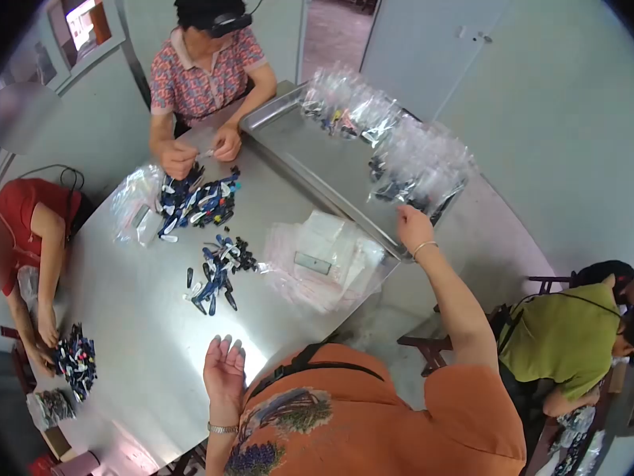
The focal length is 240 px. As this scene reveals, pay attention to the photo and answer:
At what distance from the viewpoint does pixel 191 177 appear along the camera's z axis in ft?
1.863

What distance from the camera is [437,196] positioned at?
0.573 metres

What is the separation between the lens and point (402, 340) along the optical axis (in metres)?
1.173

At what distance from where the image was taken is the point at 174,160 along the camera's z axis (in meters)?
0.448

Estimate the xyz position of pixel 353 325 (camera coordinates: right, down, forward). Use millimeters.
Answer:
(190, 454, 1204)

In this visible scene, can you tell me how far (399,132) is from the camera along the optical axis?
23.64 inches

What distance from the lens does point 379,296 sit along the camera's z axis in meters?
1.303

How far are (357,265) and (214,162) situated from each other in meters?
0.469

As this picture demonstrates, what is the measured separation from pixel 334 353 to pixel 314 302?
0.116 meters

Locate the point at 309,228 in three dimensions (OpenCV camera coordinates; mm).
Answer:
(-16, -20, 532)

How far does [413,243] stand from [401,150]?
0.911 ft

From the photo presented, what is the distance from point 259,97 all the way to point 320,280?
55.0 cm

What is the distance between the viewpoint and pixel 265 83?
628 millimetres

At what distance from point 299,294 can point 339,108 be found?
0.517m

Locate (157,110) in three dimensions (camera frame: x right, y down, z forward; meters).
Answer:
(-0.492, -0.396, 0.547)

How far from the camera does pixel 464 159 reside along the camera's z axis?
1.874 ft

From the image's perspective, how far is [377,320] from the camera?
4.056 feet
